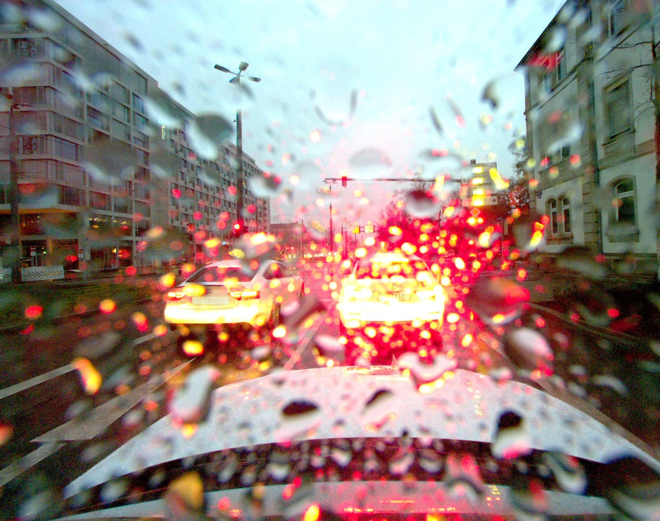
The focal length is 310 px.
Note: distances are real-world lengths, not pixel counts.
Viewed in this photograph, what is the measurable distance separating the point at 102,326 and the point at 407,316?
6415mm

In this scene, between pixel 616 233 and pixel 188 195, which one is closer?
pixel 616 233

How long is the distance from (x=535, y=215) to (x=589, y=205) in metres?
4.45

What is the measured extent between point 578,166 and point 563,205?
2.21 metres

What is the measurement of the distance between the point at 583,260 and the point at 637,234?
2.91 metres

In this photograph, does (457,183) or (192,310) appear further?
(457,183)

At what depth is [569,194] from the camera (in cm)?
1340

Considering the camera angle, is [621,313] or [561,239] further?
[561,239]

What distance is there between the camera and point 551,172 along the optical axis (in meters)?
14.8

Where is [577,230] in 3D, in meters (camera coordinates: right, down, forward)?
(11.43, -1.34, 13.07)

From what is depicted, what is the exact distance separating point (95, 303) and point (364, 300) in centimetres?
919

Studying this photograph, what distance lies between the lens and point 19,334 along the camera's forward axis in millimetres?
6983

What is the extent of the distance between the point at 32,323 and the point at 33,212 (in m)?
52.6

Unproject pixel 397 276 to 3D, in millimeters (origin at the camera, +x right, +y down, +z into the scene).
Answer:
(1100, 258, 4930)

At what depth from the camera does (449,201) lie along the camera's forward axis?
1575cm

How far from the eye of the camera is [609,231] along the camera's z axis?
11.3 meters

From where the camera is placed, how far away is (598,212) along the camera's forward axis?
1174 centimetres

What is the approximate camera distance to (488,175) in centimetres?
1501

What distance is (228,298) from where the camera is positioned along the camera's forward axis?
5.49 meters

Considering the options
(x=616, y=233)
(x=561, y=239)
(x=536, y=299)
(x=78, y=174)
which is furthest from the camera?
(x=78, y=174)

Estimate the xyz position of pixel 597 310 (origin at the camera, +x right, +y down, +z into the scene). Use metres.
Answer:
(5.33, 0.98, 5.65)

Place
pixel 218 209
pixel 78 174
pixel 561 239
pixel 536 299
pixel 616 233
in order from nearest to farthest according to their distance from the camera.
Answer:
pixel 536 299 < pixel 616 233 < pixel 561 239 < pixel 78 174 < pixel 218 209

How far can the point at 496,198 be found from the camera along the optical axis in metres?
14.9
